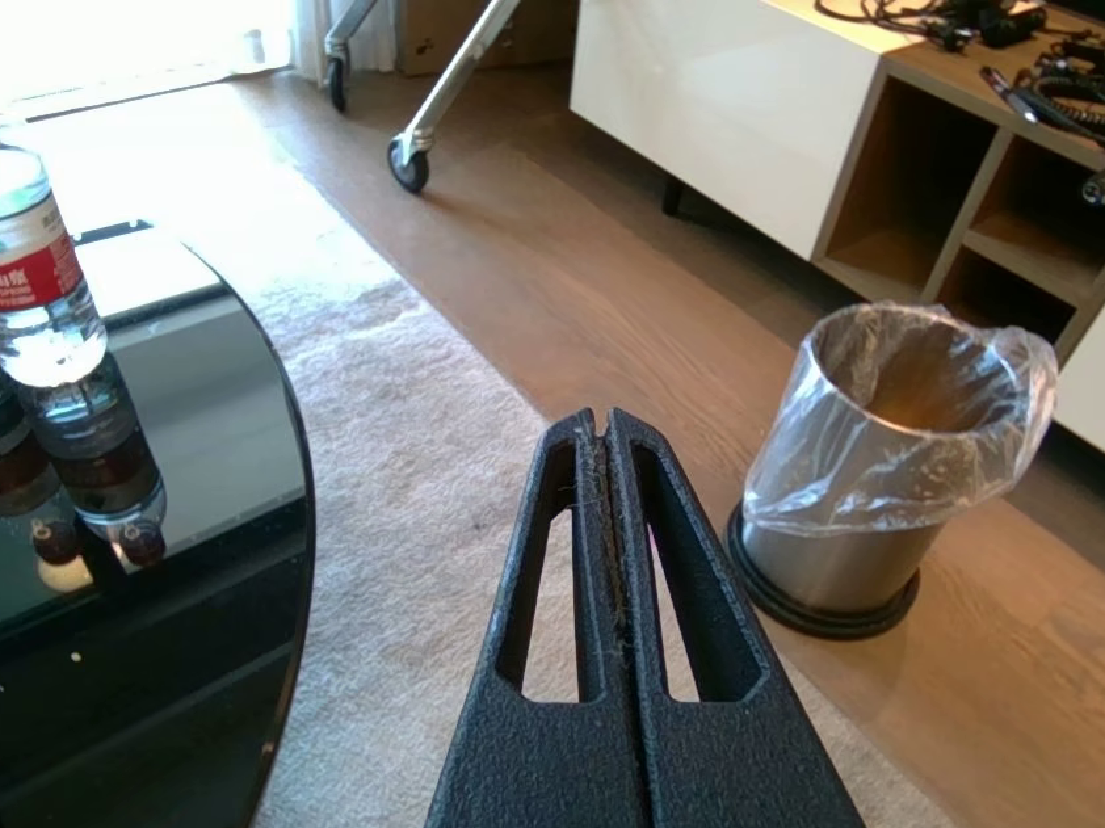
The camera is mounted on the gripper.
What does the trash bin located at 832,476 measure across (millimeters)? 187 mm
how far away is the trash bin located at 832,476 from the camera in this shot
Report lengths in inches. 30.5 in
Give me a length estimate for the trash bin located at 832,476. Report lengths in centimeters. 36.4 cm
